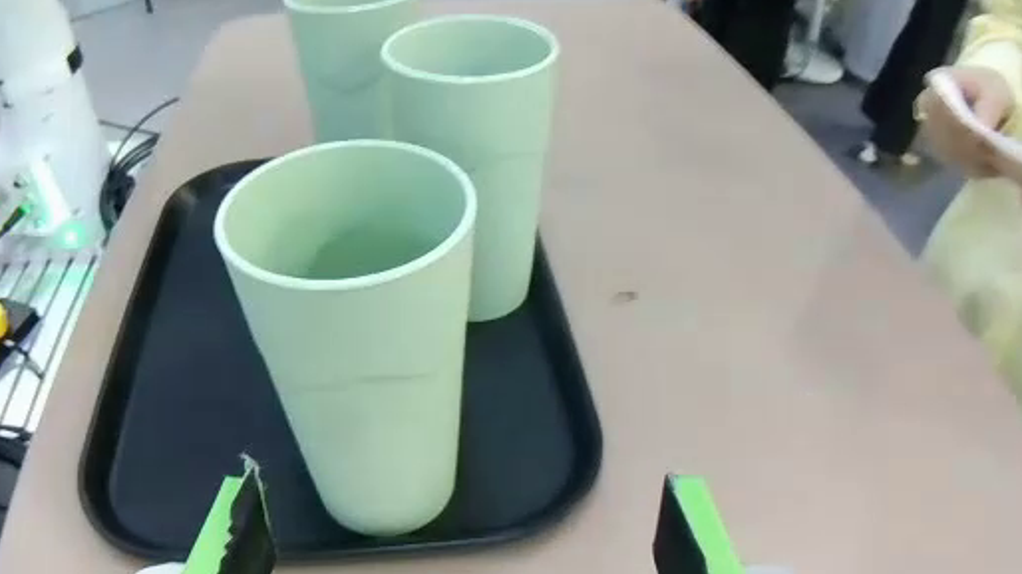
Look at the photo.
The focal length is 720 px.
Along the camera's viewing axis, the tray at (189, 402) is 37.8 centimeters out.
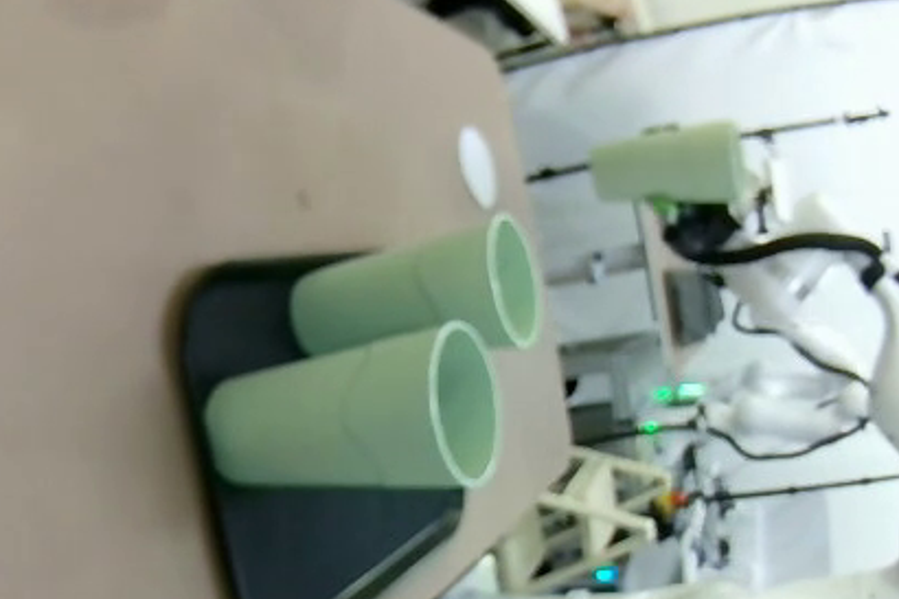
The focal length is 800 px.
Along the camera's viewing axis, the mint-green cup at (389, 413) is 39.4 centimeters out.
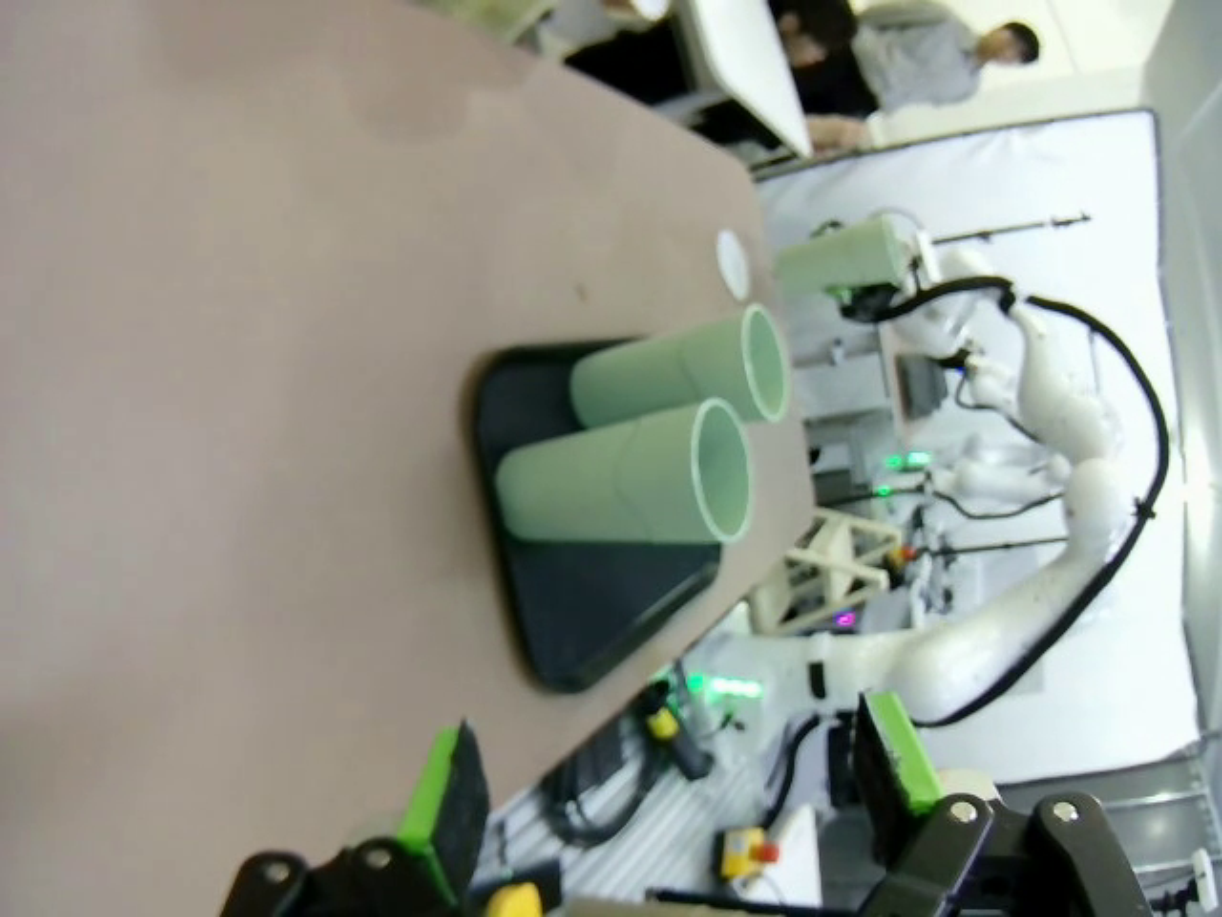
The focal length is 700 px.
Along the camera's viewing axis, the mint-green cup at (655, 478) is 39.4 centimeters out.
